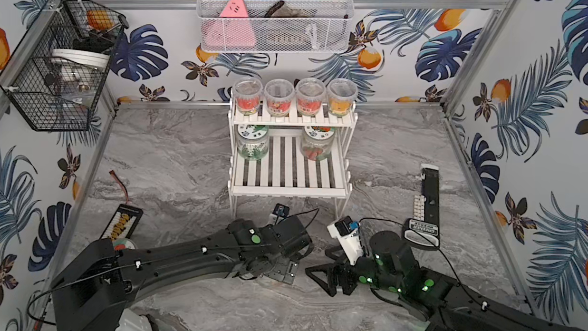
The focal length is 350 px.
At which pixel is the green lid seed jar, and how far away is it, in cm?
(253, 139), 87.2 cm
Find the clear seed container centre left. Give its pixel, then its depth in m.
(279, 93), 0.791 m
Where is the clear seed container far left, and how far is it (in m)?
(247, 92), 0.795 m
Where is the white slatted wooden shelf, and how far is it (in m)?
(284, 172), 0.913 m
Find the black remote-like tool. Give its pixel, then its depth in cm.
(423, 230), 93.4 cm
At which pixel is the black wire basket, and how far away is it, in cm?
(53, 80), 94.6 cm
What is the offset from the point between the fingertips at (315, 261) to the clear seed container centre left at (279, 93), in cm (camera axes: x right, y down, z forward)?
-8.4, -38.0, -1.8
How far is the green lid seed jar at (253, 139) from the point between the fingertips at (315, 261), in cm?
32.0
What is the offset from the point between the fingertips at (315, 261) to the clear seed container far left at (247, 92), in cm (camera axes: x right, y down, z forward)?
-15.5, -38.3, -1.4
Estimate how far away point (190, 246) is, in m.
0.517
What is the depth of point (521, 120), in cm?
93.1
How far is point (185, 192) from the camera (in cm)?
103.0
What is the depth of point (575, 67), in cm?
76.8
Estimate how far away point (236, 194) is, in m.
0.866
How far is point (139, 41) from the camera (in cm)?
108.7
